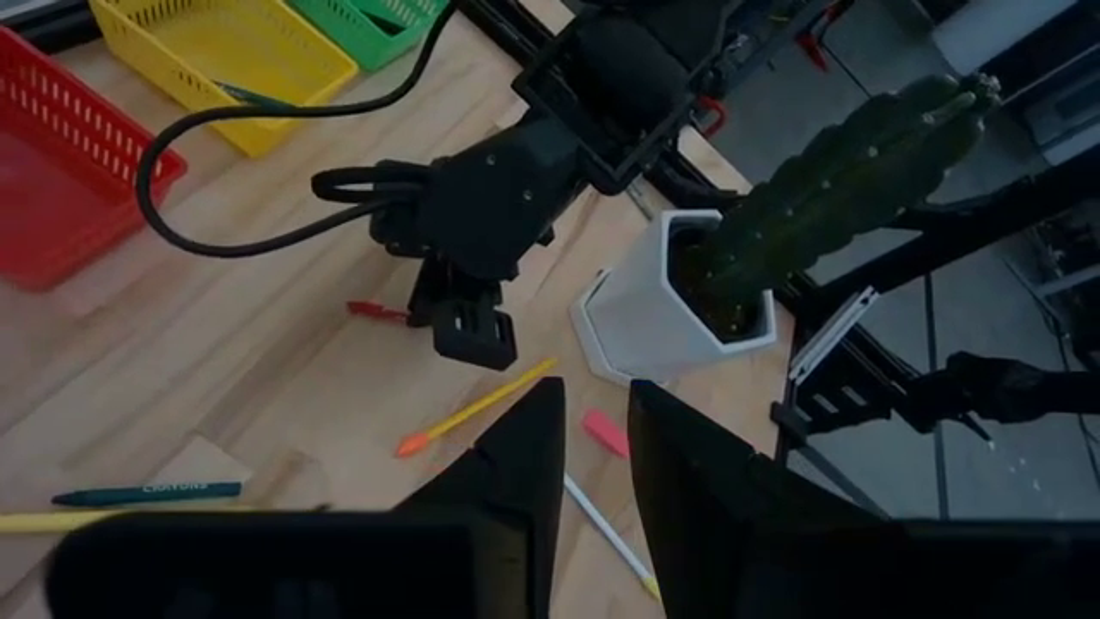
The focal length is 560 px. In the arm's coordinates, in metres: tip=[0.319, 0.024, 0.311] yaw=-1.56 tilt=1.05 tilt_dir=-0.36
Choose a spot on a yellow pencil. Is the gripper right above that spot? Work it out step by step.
Yellow pencil: at (415, 444)
Going straight down, the gripper lands at: (289, 598)
Error right in the image: about 0.060 m
Error up in the image: about 0.106 m
Image right, in the arm's axes = (cos(yaw), sin(yaw)) = (cos(-1.56), sin(-1.56)) = (0.011, -1.000)
Image up, in the arm's axes = (-sin(yaw), cos(yaw)) = (1.000, 0.011)
Move = error right * image right + error up * image up = 0.060 * (0.011, -1.000) + 0.106 * (1.000, 0.011) = (0.107, -0.059) m
New position = tip + move = (0.319, 0.024) + (0.107, -0.059) = (0.426, -0.035) m
Distance to move = sqrt(0.107^2 + (-0.059)^2) = 0.122 m
Lined up (within 0.02 m)? 0.122 >= 0.02, so no
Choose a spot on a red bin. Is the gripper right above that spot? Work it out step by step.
Red bin: at (74, 143)
Going straight down, the gripper lands at: (289, 598)
Error right in the image: about -0.205 m
Error up in the image: about 0.254 m
Image right, in the arm's axes = (cos(yaw), sin(yaw)) = (cos(-1.56), sin(-1.56)) = (0.011, -1.000)
Image up, in the arm's axes = (-sin(yaw), cos(yaw)) = (1.000, 0.011)
Move = error right * image right + error up * image up = -0.205 * (0.011, -1.000) + 0.254 * (1.000, 0.011) = (0.252, 0.208) m
New position = tip + move = (0.319, 0.024) + (0.252, 0.208) = (0.571, 0.232) m
Distance to move = sqrt(0.252^2 + 0.208^2) = 0.327 m
Lined up (within 0.02 m)? 0.327 >= 0.02, so no
